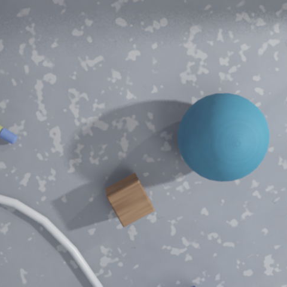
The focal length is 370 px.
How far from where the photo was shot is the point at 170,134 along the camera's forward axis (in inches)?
10.52

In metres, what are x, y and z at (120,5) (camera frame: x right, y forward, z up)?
(-0.015, 0.251, 0.093)

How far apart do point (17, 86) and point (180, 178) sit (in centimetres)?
13.2

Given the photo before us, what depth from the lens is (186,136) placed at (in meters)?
0.227

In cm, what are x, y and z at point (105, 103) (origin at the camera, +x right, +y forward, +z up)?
(-2.7, 25.8, 2.8)

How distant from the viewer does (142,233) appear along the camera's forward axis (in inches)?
10.81

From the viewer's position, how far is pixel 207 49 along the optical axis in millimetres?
262

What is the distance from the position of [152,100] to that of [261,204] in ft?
0.371

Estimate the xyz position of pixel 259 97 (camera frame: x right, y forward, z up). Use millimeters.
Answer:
(82, 271, 33)

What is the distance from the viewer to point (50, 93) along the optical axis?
0.830 ft

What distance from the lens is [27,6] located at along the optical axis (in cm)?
24.3

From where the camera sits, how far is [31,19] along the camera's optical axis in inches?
9.64

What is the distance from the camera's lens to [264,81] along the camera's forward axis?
27.0 cm

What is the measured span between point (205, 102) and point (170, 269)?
13.2 centimetres

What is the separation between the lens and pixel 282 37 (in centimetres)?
26.7
